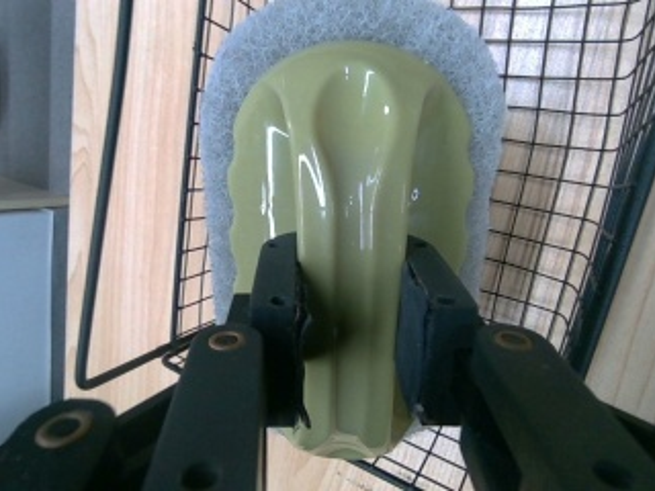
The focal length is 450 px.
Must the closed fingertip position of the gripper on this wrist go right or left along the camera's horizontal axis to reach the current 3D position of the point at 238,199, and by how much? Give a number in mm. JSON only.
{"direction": "left", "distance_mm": 24}

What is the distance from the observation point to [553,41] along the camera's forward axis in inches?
7.07

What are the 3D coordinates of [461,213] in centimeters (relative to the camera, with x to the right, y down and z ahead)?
(3.0, -0.7, 10.3)

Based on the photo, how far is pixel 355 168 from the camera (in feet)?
0.286

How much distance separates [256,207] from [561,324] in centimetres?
15.0

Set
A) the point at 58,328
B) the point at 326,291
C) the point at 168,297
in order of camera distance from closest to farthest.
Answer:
the point at 326,291
the point at 168,297
the point at 58,328

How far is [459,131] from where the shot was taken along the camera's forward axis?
3.82 inches

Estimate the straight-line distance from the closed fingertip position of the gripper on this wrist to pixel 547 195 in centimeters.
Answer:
12.0

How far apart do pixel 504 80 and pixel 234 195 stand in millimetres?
139

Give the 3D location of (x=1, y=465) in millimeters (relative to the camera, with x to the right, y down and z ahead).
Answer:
(-38, 26, 49)

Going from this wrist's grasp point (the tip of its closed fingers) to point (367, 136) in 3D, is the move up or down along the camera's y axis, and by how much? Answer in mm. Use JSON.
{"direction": "up", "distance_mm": 29}

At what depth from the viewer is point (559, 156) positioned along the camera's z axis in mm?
185

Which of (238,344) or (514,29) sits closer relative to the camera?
(238,344)

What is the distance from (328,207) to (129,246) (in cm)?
27.2

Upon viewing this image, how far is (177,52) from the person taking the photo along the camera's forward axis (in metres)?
0.269

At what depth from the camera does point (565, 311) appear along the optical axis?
0.191 m

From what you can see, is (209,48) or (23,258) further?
(23,258)

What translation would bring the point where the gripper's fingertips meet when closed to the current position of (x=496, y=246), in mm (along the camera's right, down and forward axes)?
(72, -7, 88)

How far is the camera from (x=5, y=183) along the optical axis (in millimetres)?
1340

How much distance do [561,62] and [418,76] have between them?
0.123 m

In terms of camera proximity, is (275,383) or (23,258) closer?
(275,383)

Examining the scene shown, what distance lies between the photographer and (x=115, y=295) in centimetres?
33.5

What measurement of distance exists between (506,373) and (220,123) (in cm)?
8.5

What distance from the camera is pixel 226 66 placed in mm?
103

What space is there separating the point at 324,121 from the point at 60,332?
4.946 feet

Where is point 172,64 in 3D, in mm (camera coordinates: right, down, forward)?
(-97, -114, 272)

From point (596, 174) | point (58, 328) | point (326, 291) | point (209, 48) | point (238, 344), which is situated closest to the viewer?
point (238, 344)
